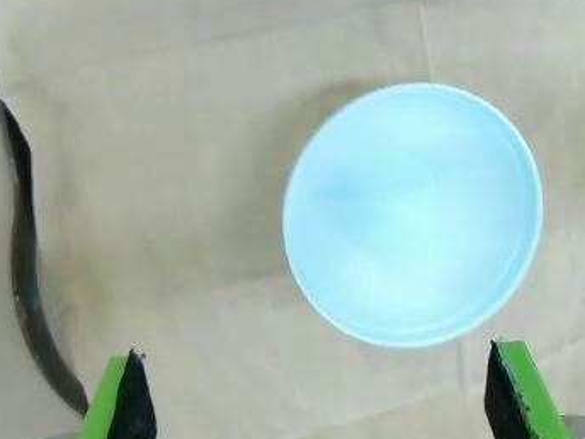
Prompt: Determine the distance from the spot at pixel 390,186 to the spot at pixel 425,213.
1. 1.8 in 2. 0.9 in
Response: 2.

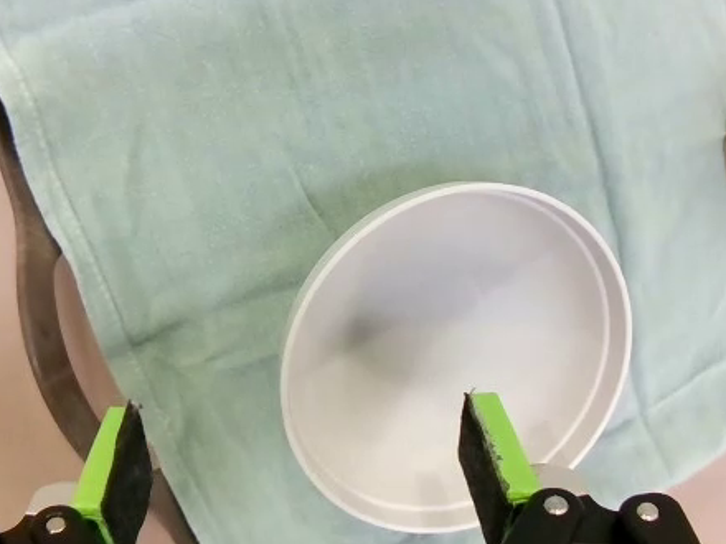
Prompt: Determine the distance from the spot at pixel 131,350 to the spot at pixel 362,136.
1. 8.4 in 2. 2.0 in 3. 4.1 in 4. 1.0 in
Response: 3.

